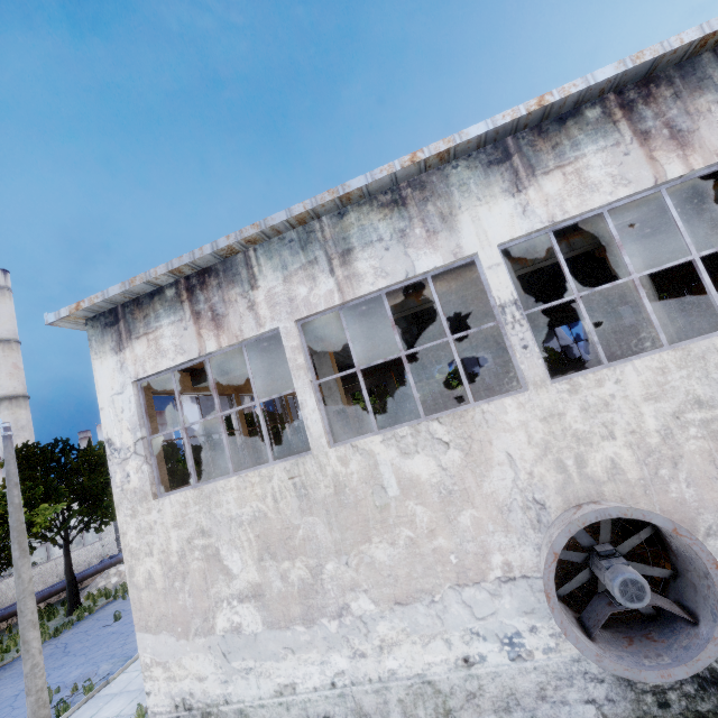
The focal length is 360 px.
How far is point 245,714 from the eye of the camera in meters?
6.68

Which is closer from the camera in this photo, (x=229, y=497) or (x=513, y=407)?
(x=513, y=407)

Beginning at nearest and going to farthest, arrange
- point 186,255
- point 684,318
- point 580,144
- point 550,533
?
point 550,533
point 580,144
point 186,255
point 684,318

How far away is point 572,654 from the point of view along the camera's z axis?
18.2 ft

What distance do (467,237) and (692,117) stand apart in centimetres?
400

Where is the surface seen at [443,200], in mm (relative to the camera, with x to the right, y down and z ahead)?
(1605, -3009, 6805)

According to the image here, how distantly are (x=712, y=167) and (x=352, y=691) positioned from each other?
10.8 m

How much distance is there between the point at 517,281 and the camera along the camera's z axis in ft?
57.1

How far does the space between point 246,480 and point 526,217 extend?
7260mm

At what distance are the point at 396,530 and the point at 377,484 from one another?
0.84 meters

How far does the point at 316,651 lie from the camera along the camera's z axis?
6.48 metres

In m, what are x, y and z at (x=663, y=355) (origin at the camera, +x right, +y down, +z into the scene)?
(4.82, -0.06, 5.68)

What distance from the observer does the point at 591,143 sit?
6277 millimetres

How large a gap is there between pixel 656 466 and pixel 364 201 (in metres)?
6.79

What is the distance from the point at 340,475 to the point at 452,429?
224cm

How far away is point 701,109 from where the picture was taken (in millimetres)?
5922

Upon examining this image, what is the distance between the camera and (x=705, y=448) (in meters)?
5.43

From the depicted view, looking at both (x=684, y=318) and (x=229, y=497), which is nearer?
(x=229, y=497)

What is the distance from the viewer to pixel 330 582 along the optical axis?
21.5 ft

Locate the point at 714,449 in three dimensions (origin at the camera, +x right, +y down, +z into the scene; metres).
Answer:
(5.34, 1.36, 5.40)

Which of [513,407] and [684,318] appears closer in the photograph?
[513,407]

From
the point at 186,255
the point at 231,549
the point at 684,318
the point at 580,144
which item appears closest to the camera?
the point at 580,144

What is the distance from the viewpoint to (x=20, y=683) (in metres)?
13.7
